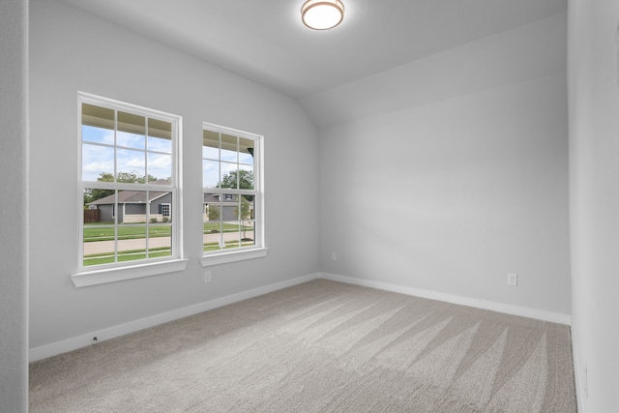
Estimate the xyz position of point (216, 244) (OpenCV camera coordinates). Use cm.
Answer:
(-109, 44, 367)

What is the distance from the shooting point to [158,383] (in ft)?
6.68

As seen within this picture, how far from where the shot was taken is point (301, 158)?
4.71m

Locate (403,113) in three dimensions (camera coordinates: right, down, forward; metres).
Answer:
(1.24, -1.22, 4.12)

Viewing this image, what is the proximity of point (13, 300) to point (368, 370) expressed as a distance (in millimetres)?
2022

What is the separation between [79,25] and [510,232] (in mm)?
4442

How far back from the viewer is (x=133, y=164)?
3010mm

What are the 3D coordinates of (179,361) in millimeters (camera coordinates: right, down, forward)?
(-961, 1143, 2326)

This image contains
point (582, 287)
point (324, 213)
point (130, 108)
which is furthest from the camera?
point (324, 213)

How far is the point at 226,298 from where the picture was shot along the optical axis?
364 centimetres

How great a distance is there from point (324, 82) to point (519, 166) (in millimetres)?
2455

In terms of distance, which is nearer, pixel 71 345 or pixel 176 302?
pixel 71 345

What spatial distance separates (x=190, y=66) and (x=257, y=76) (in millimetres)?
838

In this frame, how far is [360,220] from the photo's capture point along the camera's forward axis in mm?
4574

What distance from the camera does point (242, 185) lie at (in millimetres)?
4016

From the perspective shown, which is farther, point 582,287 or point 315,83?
point 315,83

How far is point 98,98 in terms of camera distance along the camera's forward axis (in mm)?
2703

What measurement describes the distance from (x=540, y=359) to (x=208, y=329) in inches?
107

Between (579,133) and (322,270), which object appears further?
(322,270)

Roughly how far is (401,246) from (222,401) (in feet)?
9.65

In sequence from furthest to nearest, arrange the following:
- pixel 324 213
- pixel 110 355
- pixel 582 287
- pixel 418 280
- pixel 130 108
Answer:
pixel 324 213
pixel 418 280
pixel 130 108
pixel 110 355
pixel 582 287

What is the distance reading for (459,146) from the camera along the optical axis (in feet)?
12.1

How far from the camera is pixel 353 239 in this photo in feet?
15.2
